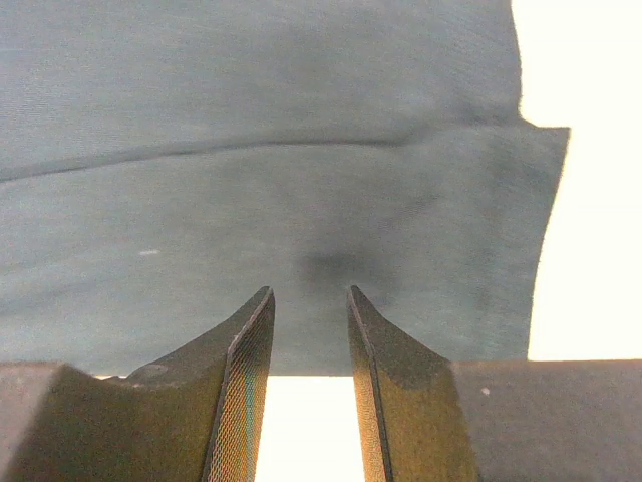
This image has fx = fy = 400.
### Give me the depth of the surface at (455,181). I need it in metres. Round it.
0.15 m

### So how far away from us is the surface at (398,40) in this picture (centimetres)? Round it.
13 cm

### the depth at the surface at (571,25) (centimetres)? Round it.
12 cm

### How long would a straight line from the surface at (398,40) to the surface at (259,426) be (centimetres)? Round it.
13 cm

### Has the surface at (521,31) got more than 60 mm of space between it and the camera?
yes

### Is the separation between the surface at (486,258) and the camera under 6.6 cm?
no

